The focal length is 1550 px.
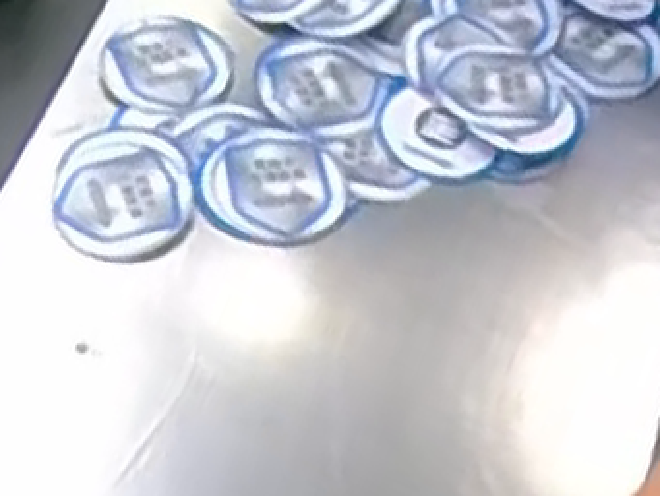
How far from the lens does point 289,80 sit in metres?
0.574

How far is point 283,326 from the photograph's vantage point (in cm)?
50.8

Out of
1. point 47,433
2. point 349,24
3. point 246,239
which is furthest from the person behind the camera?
point 349,24

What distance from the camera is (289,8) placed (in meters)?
0.594

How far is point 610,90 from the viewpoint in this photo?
0.595 m

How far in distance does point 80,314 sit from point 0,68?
13.8 centimetres

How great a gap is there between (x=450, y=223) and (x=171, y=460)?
0.139 m

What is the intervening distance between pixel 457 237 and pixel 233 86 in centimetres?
10.1

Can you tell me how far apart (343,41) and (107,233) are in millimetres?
125

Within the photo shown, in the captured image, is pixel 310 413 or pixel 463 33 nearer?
pixel 310 413

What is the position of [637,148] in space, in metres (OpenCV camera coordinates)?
(0.115, -0.037, 0.585)

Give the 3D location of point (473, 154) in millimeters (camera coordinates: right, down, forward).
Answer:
(52, -34, 564)

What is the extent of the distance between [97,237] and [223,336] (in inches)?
2.34

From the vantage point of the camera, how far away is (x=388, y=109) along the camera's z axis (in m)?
0.572

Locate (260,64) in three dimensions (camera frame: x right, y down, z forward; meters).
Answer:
(-0.026, -0.069, 0.578)

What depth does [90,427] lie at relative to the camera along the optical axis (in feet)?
1.561

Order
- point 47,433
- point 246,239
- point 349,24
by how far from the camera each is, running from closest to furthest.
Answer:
point 47,433 → point 246,239 → point 349,24

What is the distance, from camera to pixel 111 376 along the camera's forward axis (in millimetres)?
488

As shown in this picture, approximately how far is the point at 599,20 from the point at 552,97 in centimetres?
5.0

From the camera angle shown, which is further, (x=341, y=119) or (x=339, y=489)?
(x=341, y=119)

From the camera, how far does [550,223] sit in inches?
21.79

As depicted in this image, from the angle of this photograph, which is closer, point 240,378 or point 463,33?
point 240,378

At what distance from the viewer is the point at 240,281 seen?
51.8 cm
